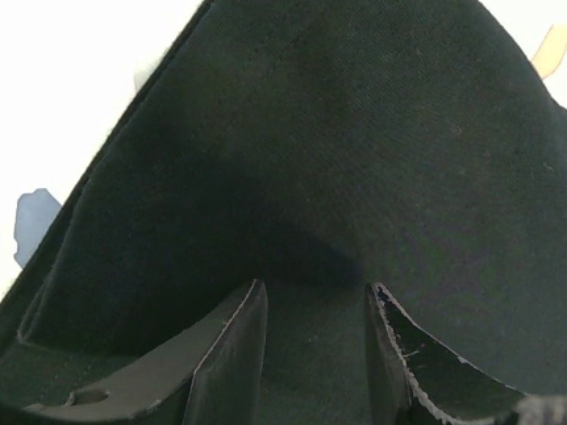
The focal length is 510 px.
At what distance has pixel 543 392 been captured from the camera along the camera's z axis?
200mm

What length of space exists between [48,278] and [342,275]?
0.261 feet

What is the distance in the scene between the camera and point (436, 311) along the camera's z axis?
169 millimetres

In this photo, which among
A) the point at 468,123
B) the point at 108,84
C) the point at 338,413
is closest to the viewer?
the point at 108,84

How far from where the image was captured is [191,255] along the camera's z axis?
0.466 ft

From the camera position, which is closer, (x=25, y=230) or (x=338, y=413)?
(x=25, y=230)

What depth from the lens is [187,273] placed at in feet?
0.471

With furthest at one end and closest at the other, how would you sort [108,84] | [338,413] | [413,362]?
[338,413] → [108,84] → [413,362]

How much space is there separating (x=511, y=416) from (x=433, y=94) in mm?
118

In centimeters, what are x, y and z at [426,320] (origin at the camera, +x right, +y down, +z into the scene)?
(4.9, 3.7, 17.0)

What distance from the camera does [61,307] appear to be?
138mm

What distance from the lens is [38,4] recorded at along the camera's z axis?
114mm

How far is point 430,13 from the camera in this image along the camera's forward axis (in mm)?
130

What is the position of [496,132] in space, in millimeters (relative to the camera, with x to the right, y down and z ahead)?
(64, -24, 148)

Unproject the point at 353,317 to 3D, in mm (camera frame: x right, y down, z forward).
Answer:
(22, 34, 163)

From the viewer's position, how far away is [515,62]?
0.141 m

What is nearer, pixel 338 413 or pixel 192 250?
pixel 192 250

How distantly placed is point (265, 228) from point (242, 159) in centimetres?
2.1

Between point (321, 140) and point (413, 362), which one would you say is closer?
point (413, 362)

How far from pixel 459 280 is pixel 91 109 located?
0.121m

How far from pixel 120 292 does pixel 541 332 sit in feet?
0.493

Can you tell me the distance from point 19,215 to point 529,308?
165 millimetres

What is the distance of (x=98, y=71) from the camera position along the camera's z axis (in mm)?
122
